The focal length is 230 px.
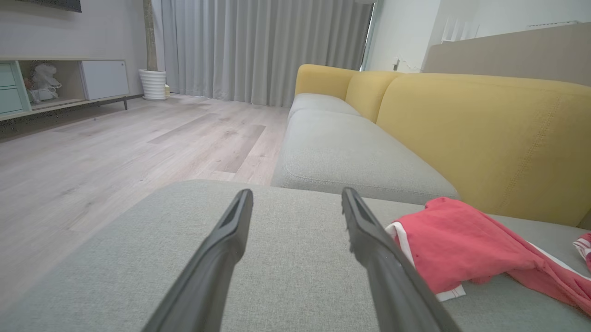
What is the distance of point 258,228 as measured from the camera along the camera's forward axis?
341 millimetres

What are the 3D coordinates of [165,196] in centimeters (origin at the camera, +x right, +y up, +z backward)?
(-24.2, -3.7, -41.5)

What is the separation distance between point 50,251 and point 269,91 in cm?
337.4

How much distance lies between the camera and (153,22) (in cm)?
278.8

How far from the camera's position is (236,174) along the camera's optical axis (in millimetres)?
1313

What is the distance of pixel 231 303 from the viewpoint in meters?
0.229

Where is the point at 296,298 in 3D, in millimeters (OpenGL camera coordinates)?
(0, -131, -241)

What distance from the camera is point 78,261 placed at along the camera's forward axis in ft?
0.878

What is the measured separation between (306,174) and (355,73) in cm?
240.4

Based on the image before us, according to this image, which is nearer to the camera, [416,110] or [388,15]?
[416,110]

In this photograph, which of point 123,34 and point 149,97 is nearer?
point 123,34

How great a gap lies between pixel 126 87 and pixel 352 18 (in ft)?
10.039

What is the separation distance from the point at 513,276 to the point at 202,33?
13.620 feet

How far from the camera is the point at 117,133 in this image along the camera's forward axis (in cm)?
168.4

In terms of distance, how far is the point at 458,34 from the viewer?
1.543 metres

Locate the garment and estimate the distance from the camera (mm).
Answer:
[452, 240], 264 mm

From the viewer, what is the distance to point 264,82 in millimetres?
3575

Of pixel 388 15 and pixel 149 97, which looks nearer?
pixel 388 15
